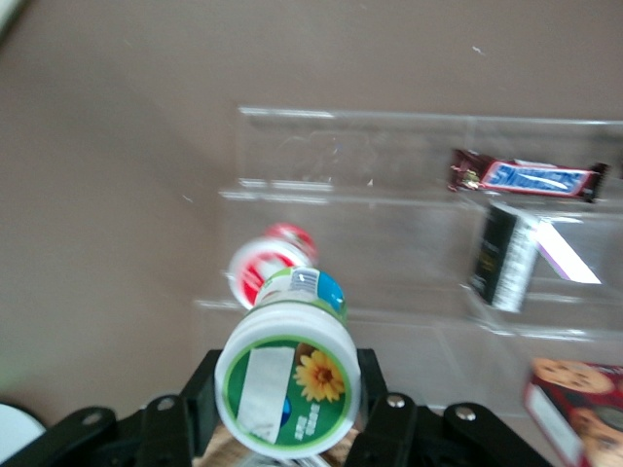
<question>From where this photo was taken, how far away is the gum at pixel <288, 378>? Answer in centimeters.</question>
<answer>About 13.0 centimeters</answer>
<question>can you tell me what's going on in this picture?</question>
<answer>a black gripper is at a white tub with a green flower label, near a clear tiered rack holding a wrapped candy bar and a dark box, with another red and white tub behind it and a red cookie box off to the side.</answer>
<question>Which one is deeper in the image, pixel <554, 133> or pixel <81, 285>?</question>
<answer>Pixel <81, 285></answer>
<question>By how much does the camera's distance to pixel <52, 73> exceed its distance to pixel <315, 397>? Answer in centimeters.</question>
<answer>About 27.8 centimeters</answer>
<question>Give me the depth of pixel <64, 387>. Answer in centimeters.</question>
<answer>About 49.5 centimeters</answer>
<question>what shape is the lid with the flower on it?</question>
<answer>round, like a disc</answer>
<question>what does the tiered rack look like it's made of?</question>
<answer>it seems to be made of clear plastic.</answer>
